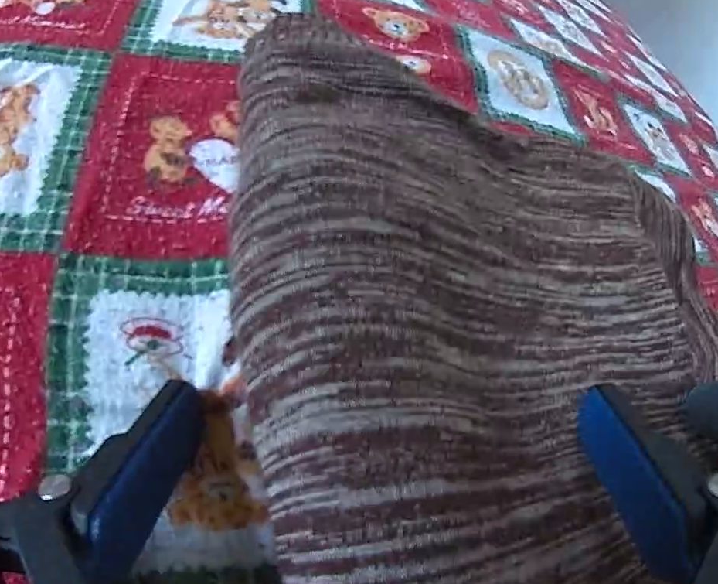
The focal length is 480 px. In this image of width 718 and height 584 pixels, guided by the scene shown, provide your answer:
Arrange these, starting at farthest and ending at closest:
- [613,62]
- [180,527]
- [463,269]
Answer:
1. [613,62]
2. [463,269]
3. [180,527]

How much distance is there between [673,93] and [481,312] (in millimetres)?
649

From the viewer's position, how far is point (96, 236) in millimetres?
120

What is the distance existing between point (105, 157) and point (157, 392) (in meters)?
0.079

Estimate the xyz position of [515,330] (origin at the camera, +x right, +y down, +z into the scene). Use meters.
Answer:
(0.041, 0.011, 0.121)

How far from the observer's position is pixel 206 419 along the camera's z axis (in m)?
0.109

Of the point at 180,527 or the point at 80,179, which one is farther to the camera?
the point at 80,179

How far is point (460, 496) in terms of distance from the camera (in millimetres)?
82

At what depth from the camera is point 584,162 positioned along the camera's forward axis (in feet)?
0.591

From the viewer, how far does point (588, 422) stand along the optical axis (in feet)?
0.339

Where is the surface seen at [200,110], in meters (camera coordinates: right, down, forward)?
(-0.059, -0.065, 0.159)

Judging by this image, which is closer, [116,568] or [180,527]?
[116,568]

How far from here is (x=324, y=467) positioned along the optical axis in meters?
0.079

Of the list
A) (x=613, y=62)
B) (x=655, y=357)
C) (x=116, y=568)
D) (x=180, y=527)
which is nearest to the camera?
(x=116, y=568)

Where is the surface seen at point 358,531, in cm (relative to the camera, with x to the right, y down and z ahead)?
(-0.1, 4.1, 7.3)

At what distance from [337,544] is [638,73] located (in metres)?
0.638

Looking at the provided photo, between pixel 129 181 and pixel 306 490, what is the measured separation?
0.108 m

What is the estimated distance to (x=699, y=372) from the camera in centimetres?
14.5

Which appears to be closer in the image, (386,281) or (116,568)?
(116,568)

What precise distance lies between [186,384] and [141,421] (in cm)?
1.6

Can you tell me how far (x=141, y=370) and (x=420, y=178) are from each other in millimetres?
88

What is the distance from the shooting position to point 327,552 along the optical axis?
0.073 meters

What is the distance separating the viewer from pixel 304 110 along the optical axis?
123mm
